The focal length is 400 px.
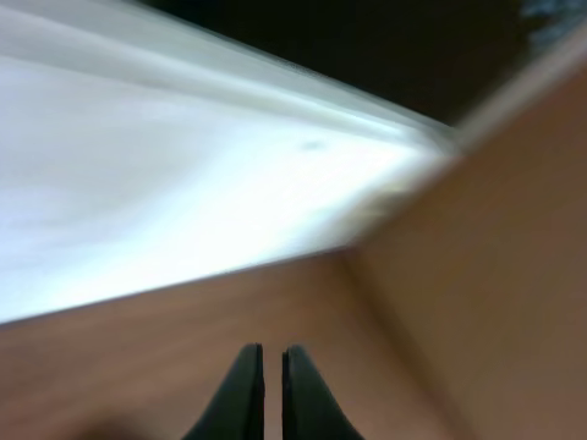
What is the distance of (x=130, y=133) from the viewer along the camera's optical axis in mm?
319

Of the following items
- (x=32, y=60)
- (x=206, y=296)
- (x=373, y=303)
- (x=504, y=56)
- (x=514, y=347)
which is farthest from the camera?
(x=373, y=303)

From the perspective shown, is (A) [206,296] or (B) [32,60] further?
(A) [206,296]

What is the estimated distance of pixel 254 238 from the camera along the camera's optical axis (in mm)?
665

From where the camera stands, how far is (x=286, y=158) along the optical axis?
1.625 ft

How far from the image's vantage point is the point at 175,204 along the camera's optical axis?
44.2cm

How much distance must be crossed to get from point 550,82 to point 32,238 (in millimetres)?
896

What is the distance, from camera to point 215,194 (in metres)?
0.472

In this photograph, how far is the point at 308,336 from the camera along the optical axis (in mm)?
759

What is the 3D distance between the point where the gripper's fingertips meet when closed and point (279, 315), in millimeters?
665

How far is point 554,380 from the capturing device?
810 mm

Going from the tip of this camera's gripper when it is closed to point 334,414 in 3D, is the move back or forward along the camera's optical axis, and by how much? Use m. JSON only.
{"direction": "back", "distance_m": 0.034}

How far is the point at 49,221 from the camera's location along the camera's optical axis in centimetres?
35.1

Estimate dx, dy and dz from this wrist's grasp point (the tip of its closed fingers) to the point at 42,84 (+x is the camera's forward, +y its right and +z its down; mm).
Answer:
(146, -153, -119)

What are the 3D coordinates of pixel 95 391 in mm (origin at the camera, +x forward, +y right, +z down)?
(464, -237, 206)

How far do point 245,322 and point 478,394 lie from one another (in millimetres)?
584

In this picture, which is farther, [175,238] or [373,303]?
[373,303]

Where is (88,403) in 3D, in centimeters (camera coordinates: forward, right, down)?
(45.1, -23.9, 21.5)

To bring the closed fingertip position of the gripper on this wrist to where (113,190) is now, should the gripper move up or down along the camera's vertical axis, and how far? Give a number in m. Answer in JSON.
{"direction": "up", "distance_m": 0.062}

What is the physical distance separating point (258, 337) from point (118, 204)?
38.1 centimetres

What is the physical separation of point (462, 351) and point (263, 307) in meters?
0.499

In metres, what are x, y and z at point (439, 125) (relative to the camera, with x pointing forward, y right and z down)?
(0.810, 0.294, -0.191)

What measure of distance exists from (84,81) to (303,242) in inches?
24.30

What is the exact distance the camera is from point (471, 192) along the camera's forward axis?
2.899ft

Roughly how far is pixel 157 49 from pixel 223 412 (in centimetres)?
27.2

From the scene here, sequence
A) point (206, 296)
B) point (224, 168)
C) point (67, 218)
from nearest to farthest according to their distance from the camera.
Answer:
point (67, 218) < point (224, 168) < point (206, 296)

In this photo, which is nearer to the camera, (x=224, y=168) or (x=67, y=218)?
(x=67, y=218)
